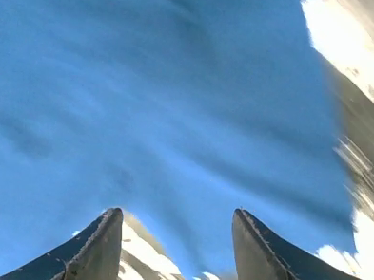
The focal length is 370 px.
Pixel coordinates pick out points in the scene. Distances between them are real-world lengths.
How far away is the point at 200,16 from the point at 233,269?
0.218m

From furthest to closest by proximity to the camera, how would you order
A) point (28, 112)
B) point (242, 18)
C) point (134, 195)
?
point (134, 195) > point (28, 112) > point (242, 18)

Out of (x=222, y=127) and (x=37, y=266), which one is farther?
(x=222, y=127)

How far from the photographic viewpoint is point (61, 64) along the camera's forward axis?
243mm

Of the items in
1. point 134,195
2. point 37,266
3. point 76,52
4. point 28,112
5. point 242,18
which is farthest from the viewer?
point 134,195

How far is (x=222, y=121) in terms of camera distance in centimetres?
25.1

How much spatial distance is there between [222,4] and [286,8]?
1.36 inches

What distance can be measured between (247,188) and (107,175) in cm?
10.6

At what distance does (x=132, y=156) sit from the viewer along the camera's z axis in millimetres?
273

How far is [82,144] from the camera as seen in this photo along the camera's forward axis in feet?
0.895

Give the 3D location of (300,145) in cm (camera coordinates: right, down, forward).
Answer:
(7.6, 0.4, 25.3)

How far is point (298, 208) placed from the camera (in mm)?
282

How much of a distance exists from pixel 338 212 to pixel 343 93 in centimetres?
9.7

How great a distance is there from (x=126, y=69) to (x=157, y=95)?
2.5cm

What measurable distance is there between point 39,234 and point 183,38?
0.729ft

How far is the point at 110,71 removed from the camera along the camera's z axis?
24.2 cm

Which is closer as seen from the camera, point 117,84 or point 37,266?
point 37,266

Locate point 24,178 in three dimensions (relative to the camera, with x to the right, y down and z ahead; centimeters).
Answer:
(-13.1, 3.1, 29.6)

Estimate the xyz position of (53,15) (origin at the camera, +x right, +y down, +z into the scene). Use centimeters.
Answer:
(-7.9, -7.4, 22.6)

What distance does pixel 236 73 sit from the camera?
0.764ft

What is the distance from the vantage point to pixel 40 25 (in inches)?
9.04

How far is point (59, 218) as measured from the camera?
315mm

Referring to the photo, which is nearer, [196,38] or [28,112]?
[196,38]
